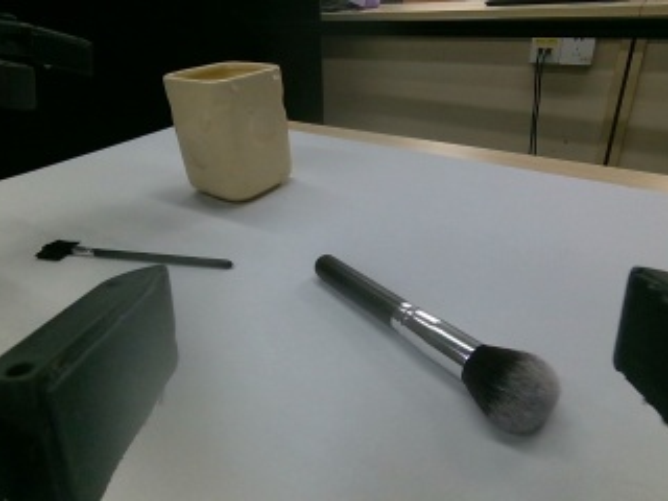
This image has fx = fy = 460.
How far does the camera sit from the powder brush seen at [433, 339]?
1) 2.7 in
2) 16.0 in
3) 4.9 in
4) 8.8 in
4
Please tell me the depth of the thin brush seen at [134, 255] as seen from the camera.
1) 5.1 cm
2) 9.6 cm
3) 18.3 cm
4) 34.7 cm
4
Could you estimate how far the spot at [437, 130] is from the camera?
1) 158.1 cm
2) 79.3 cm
1
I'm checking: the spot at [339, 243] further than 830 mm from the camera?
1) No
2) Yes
1
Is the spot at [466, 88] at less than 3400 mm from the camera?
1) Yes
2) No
1
